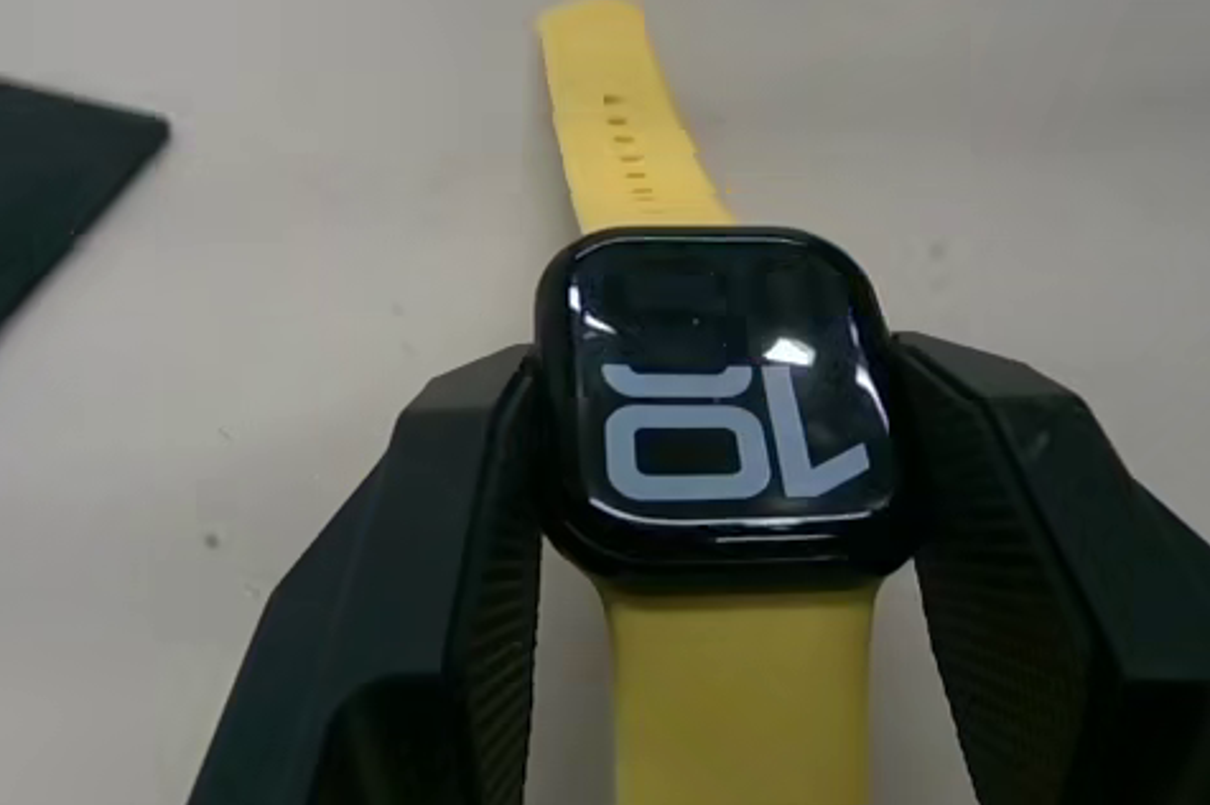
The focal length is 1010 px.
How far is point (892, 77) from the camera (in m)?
0.177
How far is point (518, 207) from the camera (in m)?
0.167
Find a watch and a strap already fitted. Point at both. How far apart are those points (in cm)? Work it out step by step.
Watch: pixel (727, 490), depth ≈ 8.6 cm
Strap already fitted: pixel (737, 689), depth ≈ 8.1 cm
Difference across the image ≈ 1.5 cm
Depth difference = 8.6 - 8.1 = 0.5 cm
Straight-line distance = sqrt(difference across the image^2 + depth difference^2) = sqrt(1.5^2 + 0.5^2) = 1.6 cm
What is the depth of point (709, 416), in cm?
9.1
